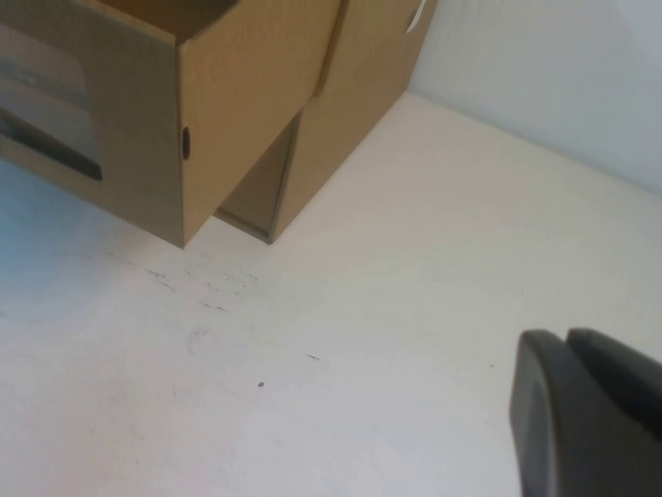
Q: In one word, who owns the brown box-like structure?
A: Unknown
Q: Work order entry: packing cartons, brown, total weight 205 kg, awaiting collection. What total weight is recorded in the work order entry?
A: 205 kg
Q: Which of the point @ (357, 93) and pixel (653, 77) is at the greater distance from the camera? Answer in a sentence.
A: Seen from the camera, of the point @ (357, 93) and pixel (653, 77) the further one is pixel (653, 77).
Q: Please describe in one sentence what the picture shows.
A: The picture shows a brown, cardboard-like structure with an opening in its side at the upper left of a pale, marked surface, with a dark gripper part at the lower right.
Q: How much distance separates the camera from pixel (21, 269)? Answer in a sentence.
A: The camera is separated from pixel (21, 269) by 46.0cm.
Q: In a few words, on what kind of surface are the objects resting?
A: A whitish, scuffed flat surface
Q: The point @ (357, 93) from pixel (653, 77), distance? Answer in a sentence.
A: The point @ (357, 93) and pixel (653, 77) are 33.4cm apart.
